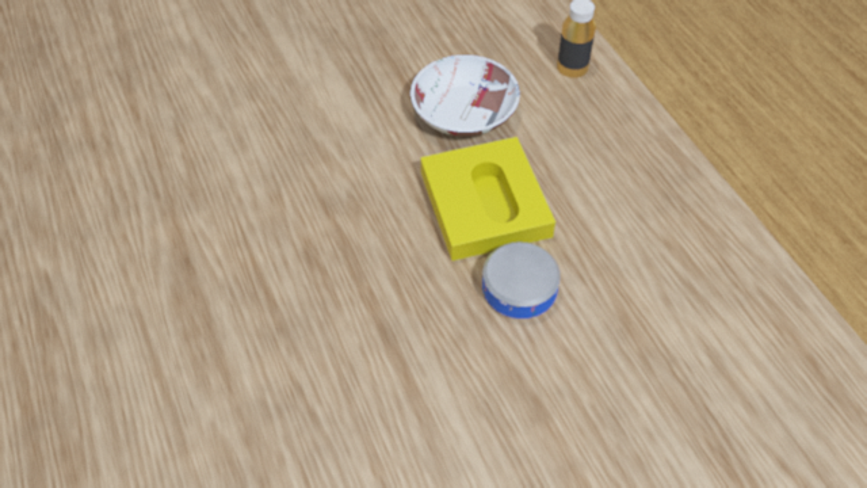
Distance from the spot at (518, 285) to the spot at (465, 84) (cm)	34
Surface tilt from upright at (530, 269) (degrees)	90
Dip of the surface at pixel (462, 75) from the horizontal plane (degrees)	45
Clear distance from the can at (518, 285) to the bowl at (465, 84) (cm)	17
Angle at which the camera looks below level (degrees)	54
